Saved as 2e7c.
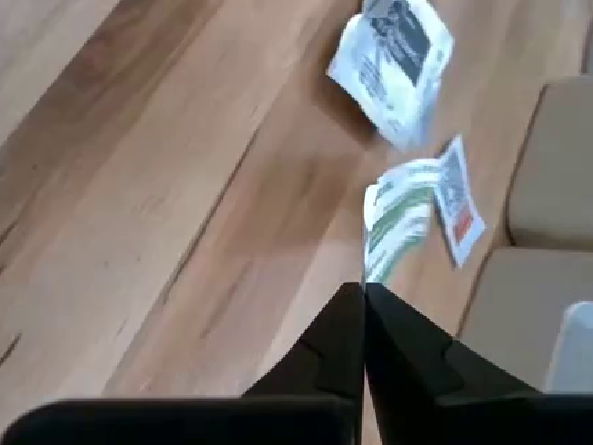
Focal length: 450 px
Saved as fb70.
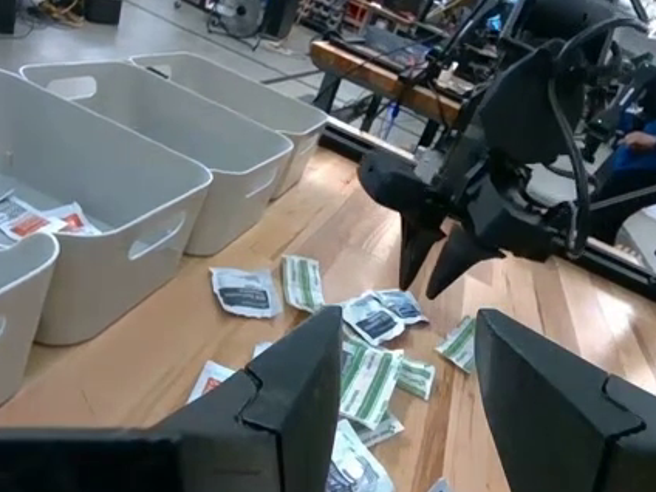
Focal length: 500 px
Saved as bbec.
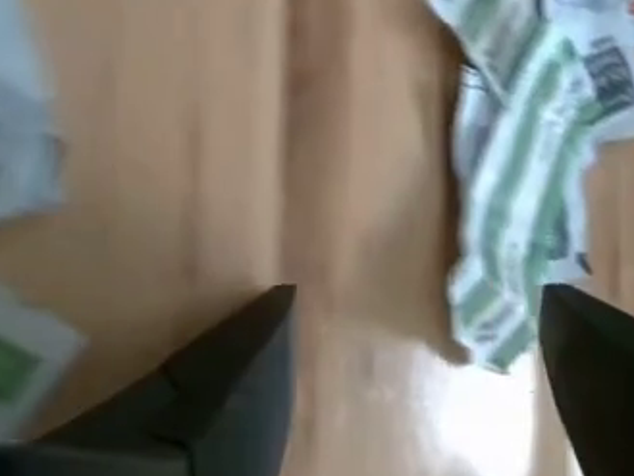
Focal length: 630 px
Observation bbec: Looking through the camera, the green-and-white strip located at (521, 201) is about 0.148m away.
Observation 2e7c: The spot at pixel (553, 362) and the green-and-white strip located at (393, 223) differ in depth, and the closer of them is the green-and-white strip located at (393, 223).
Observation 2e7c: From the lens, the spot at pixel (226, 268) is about 0.118m away.
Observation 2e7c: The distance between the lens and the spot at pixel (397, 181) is 0.172m.
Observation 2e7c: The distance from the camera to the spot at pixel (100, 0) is 0.088m.
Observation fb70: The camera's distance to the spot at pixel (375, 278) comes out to 0.475m.
